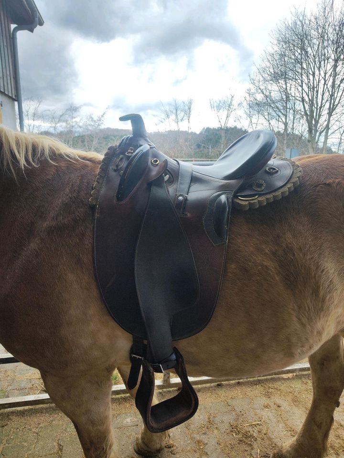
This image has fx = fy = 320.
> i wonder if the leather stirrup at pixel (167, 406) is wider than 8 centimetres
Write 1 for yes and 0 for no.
1
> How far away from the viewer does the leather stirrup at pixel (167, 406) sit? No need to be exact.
About 70 centimetres.
